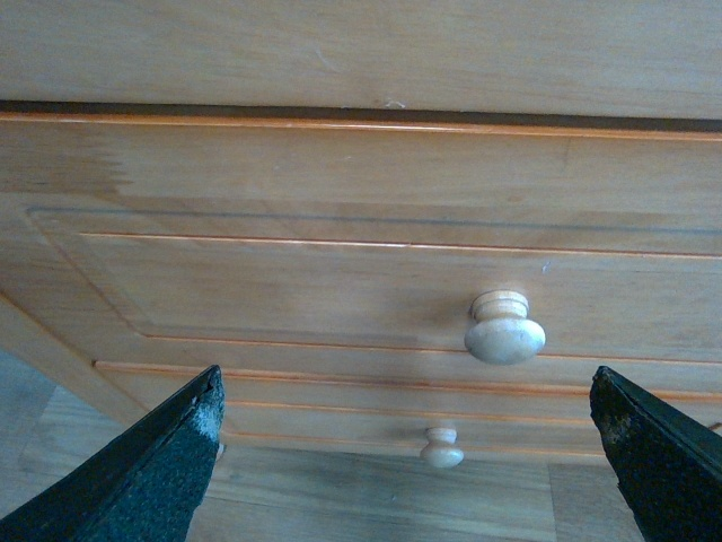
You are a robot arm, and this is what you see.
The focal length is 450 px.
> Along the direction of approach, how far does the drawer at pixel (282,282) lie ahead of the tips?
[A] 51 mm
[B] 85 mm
[A]
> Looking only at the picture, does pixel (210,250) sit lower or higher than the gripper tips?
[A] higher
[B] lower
[A]
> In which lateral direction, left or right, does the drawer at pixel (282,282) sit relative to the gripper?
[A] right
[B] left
[B]
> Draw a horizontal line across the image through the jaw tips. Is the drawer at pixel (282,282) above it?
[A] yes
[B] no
[A]
